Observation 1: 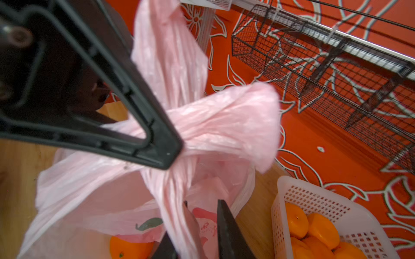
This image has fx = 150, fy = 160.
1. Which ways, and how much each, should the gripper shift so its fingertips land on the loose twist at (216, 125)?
0.5 centimeters right, 5.9 centimeters up and 0.3 centimeters back
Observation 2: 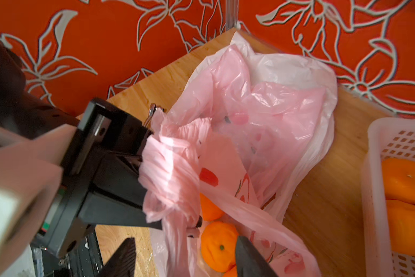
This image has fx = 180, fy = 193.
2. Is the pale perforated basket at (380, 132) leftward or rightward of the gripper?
right
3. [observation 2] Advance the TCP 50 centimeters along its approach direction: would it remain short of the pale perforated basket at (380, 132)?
no
